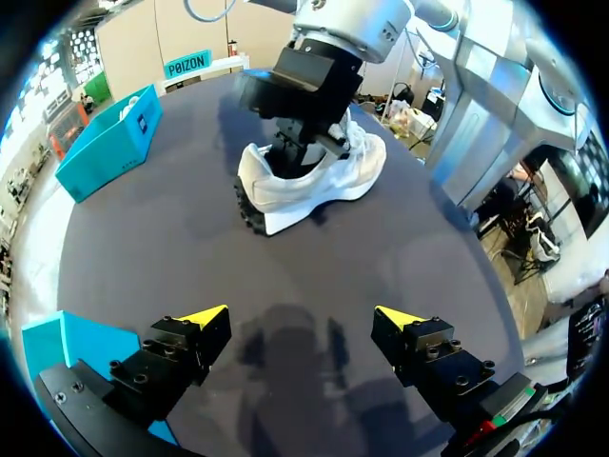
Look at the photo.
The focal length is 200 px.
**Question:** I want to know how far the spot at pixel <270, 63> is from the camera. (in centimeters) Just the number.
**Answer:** 149.1

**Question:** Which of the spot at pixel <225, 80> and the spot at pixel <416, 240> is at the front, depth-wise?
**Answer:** spot at pixel <416, 240>

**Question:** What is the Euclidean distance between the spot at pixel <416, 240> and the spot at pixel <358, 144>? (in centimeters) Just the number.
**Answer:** 18.2

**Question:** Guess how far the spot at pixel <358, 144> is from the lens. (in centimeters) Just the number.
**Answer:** 27.2

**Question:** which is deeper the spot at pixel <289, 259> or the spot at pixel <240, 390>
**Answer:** spot at pixel <289, 259>

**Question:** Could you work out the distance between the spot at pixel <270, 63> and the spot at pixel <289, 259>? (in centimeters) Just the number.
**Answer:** 217.0

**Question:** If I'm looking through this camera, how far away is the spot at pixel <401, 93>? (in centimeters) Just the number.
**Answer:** 188.5

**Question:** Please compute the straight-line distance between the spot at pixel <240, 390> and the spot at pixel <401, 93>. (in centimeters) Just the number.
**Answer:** 292.5

